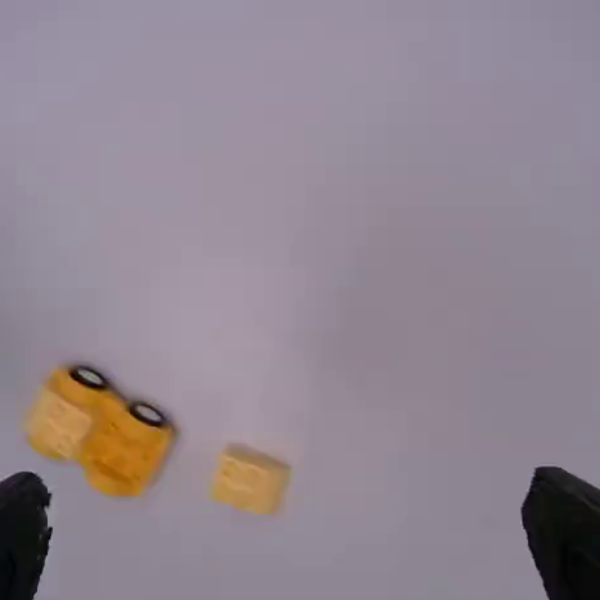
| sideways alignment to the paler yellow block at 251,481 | Left 2.5 cm. |
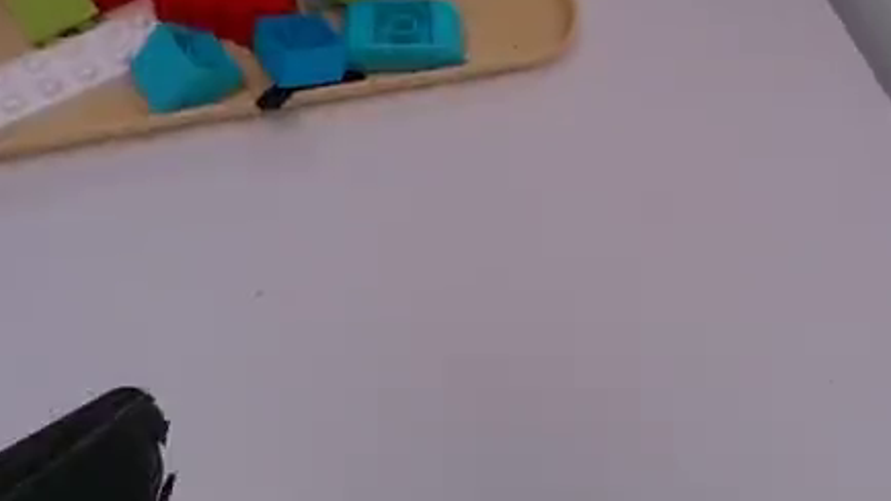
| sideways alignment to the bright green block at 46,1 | Left 23.4 cm. |
